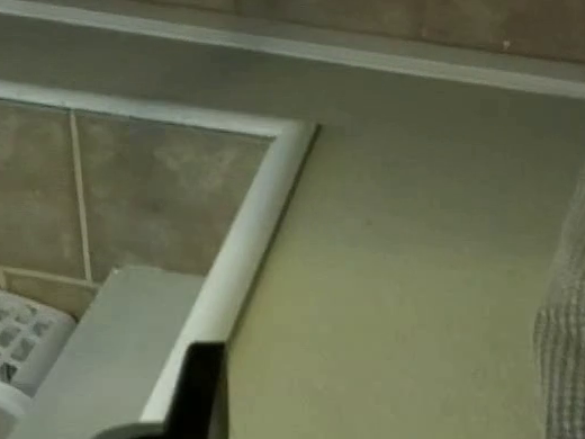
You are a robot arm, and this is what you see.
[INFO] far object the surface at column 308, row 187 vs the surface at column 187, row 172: the surface at column 187, row 172
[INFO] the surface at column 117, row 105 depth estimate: 1083 millimetres
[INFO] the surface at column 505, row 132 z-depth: 1115 millimetres
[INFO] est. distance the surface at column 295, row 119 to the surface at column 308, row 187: 149 millimetres
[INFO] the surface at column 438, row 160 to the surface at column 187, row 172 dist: 333 millimetres
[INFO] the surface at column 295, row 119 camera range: 1084 millimetres
